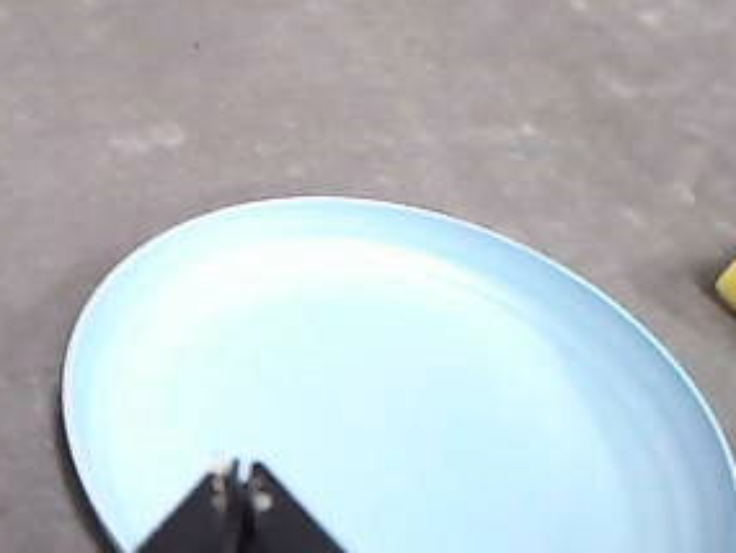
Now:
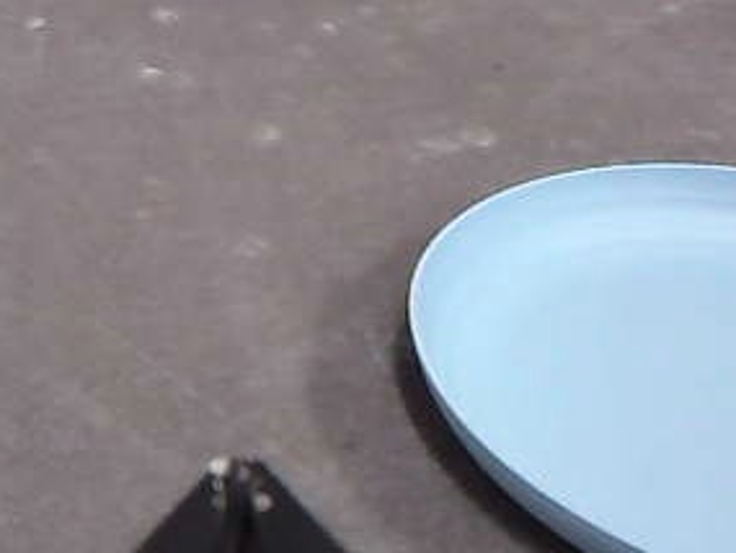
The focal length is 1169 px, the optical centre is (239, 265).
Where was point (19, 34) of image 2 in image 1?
out of view
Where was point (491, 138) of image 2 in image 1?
[181, 136]
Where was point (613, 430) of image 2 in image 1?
hidden
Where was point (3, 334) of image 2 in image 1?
out of view
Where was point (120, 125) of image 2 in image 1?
out of view
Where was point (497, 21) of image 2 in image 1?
out of view
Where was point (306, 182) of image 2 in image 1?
out of view
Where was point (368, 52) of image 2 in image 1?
[66, 20]
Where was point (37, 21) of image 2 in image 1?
out of view
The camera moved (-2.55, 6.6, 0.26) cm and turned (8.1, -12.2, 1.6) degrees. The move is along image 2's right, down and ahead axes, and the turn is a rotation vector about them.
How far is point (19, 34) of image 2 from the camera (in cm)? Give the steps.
Match in image 1: out of view, so can't triangulate
Estimated depth: about 56.1 cm
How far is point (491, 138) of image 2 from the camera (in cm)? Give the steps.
Match in image 1: (181, 136)
Lens distortion: small
Corrected for the turn = (181, 136) rotated by (-8.1, 12.2, -1.6) degrees = (430, 300)
Disparity in y = 300 - 138 = 162 px
Pixels from centre = 300 - 265 = 35 px
Depth = (focal length * move down - pixels from centre * move ahead) / disparity = (1169 * 6.6 - 35 * 0.26) / 162 = (7715.4 - 9.1) / 162 = 7706.3 / 162 = 47.6 cm
